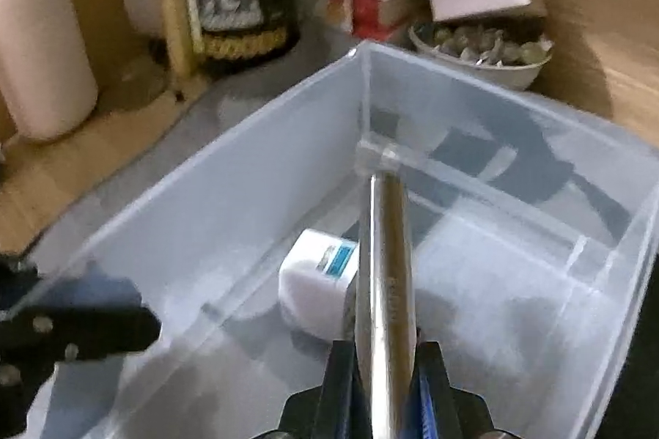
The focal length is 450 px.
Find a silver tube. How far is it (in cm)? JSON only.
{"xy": [385, 308], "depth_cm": 11.3}
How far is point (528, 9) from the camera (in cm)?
27.8
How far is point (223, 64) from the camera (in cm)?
28.8
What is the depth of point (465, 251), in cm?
22.8
